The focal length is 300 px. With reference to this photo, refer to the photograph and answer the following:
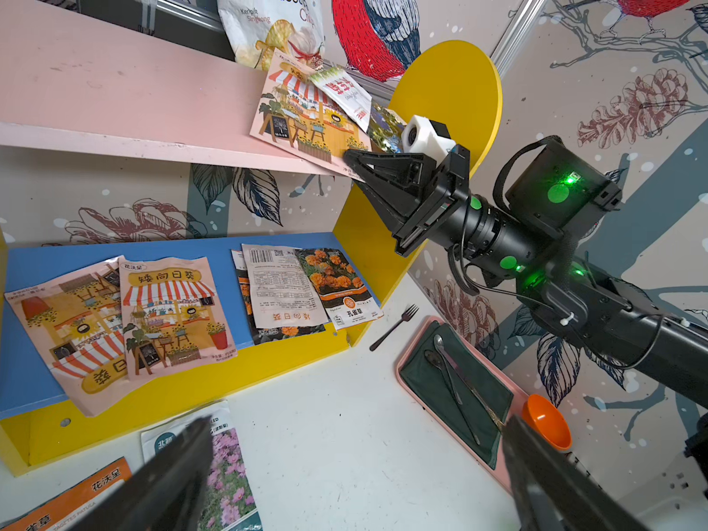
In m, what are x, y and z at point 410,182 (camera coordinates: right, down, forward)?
(0.052, -0.072, 0.273)

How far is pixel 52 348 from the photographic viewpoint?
31.4cm

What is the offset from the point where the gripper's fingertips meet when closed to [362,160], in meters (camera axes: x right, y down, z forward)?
(0.007, -0.140, 0.179)

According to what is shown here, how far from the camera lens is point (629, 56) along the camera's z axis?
56.7 centimetres

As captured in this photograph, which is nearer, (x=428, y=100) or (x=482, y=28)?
(x=428, y=100)

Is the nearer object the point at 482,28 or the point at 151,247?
the point at 151,247

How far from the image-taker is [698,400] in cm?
25.1

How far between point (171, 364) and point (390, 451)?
396mm

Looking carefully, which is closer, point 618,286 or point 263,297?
point 618,286

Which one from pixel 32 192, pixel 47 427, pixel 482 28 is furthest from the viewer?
pixel 482 28

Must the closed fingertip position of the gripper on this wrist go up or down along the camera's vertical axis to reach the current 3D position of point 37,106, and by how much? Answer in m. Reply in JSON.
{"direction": "up", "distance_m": 0.129}

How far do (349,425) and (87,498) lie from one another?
355 millimetres

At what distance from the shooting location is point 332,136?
283 mm

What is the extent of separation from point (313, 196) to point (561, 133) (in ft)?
1.98

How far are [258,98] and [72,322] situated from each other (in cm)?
30.7

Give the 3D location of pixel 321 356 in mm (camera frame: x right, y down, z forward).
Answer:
(-65, 172, 608)

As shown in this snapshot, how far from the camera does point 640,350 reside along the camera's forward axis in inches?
9.83

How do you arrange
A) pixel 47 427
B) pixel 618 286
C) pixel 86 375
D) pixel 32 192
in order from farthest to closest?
1. pixel 32 192
2. pixel 47 427
3. pixel 86 375
4. pixel 618 286

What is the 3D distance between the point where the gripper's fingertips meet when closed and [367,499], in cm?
48.1

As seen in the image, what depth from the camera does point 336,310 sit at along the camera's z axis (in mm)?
509

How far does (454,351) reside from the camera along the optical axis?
0.78m

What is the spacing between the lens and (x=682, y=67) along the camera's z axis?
0.52m

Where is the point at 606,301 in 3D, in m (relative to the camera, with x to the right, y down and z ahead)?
(0.209, 0.028, 0.243)

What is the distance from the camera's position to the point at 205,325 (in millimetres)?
397

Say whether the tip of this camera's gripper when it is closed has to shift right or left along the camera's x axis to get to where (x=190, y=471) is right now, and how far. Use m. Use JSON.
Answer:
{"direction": "left", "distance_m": 0.047}

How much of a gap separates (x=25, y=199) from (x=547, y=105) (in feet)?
3.33

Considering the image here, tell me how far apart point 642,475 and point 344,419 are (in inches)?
25.68
